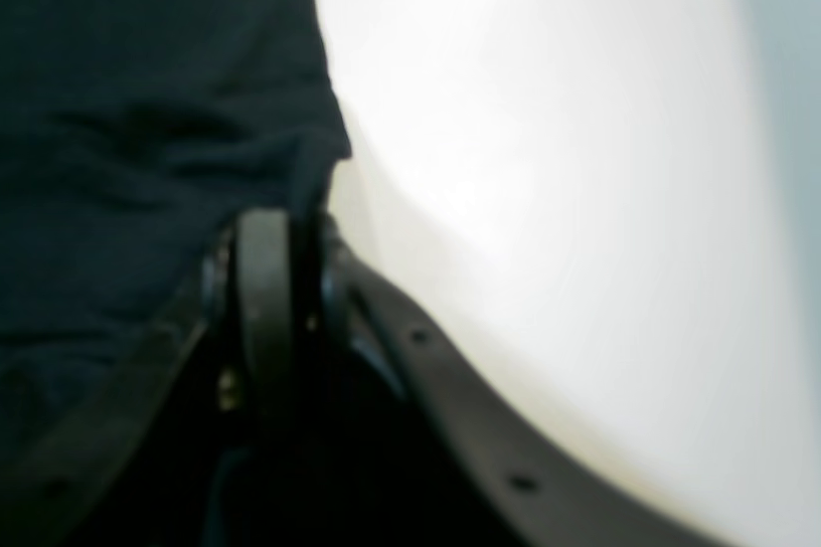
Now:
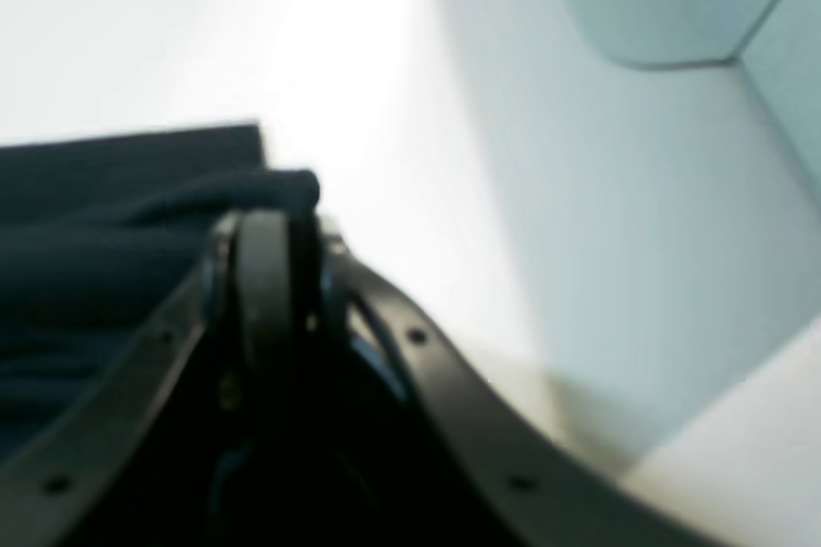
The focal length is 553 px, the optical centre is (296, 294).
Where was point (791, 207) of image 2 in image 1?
out of view
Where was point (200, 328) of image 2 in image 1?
on the gripper
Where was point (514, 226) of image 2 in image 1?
[767, 200]
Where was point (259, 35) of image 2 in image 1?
out of view
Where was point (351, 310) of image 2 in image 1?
on the gripper
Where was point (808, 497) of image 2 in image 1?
out of view
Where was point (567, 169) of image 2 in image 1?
out of view
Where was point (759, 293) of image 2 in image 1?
out of view
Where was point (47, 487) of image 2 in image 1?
on the gripper
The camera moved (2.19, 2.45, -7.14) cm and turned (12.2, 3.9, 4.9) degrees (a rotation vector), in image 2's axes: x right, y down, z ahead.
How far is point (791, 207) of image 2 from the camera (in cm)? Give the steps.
In image 1: out of view, so can't triangulate
Depth by eye ≈ 22.8 cm
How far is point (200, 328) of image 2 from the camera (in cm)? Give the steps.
In image 1: it moves with the camera, so can't triangulate
Depth by eye ≈ 8.8 cm
